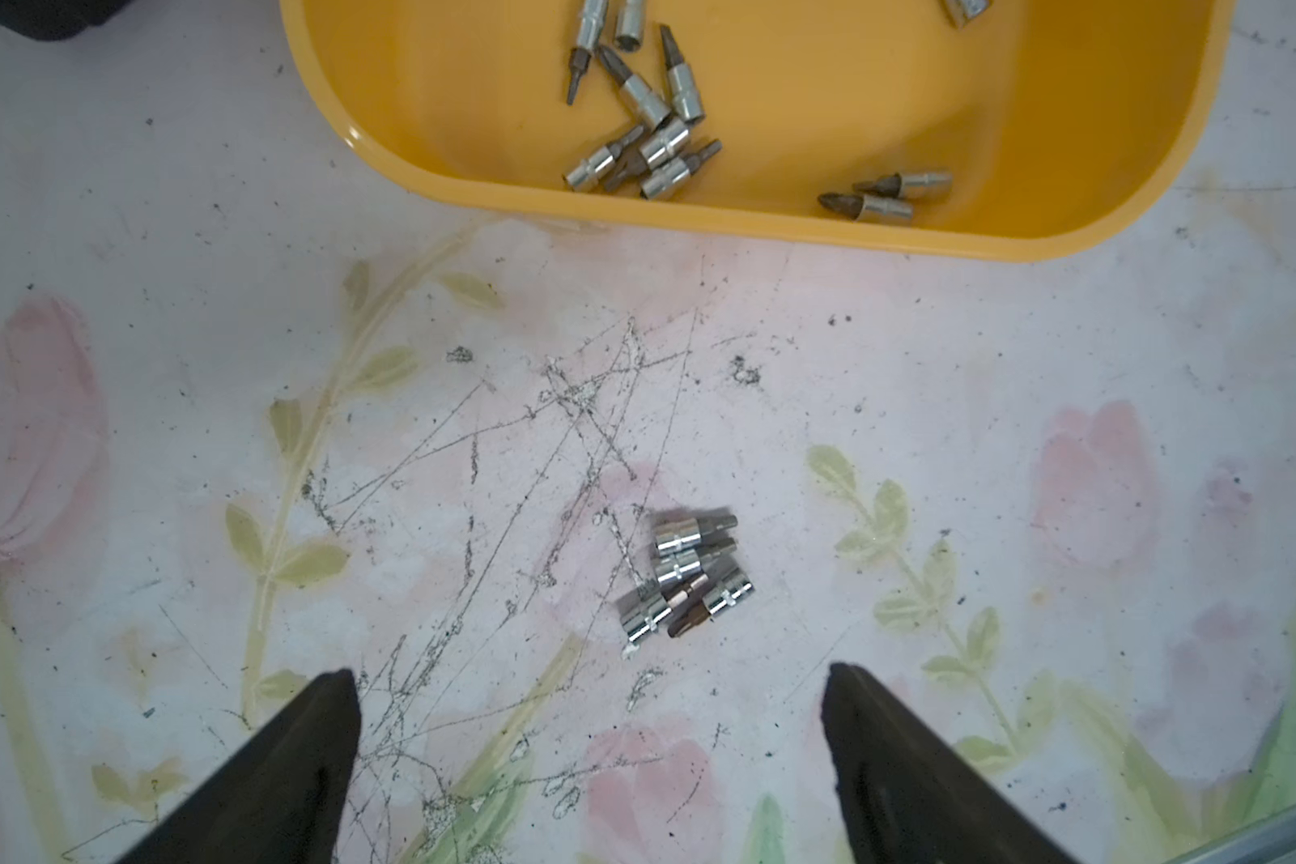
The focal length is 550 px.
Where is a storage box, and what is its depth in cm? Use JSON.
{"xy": [833, 71], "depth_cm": 20.0}
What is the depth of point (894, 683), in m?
0.229
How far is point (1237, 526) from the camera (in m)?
0.227
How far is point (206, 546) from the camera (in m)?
0.213
